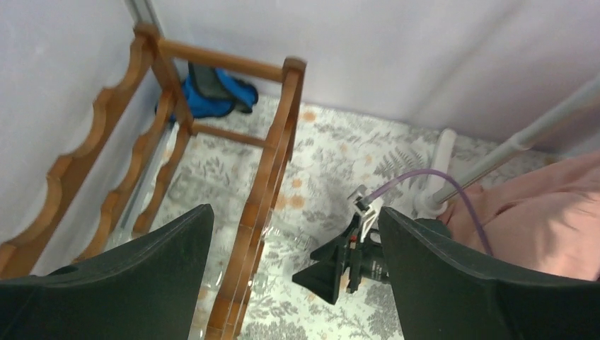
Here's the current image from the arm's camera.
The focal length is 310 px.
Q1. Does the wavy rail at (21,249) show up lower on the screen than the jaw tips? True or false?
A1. True.

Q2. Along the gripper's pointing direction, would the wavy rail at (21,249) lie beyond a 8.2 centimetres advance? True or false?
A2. False.

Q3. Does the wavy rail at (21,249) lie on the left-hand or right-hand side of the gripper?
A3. Left.

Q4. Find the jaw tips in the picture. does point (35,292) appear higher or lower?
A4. Lower.

